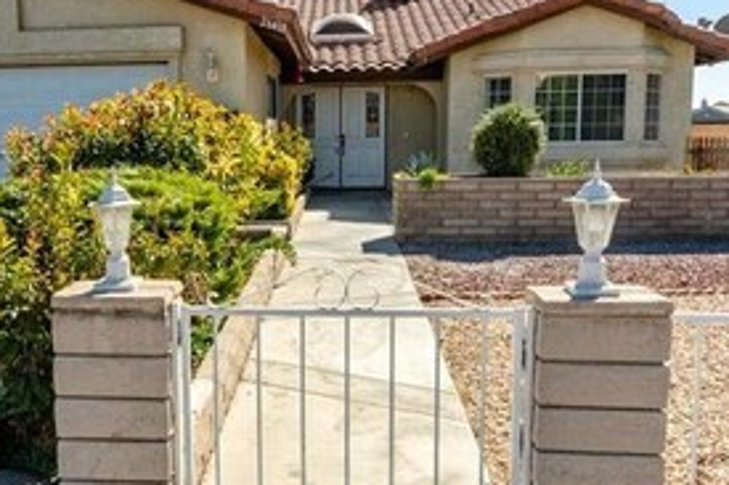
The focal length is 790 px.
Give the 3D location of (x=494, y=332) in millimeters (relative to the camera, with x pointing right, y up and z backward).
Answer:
(1019, -734, -6694)

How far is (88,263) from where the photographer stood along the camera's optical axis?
3.65m

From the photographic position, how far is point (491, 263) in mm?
9321

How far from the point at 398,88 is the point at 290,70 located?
2.68m

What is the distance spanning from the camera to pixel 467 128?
15702 millimetres

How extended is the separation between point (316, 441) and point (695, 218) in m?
8.36

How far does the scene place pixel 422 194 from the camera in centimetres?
1067

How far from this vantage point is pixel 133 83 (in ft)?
36.0

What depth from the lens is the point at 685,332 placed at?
670 centimetres

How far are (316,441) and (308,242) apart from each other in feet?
20.6

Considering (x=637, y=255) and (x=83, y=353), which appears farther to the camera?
(x=637, y=255)

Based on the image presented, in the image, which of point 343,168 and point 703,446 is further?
point 343,168

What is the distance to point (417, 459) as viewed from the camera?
4.05m

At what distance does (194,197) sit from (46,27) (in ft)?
23.2

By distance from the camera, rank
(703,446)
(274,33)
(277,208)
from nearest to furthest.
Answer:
(703,446) < (277,208) < (274,33)

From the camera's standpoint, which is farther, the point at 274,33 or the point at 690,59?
the point at 690,59

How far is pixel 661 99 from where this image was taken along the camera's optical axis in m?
15.6

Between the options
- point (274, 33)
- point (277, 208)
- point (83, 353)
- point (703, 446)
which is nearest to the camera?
point (83, 353)

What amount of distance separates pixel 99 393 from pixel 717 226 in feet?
32.5

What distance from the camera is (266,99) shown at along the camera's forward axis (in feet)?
45.2

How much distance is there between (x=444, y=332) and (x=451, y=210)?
4.29m

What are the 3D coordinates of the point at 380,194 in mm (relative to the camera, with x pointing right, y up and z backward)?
(244, 1016, -16865)

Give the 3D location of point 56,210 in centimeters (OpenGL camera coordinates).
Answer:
(-153, 16, -375)
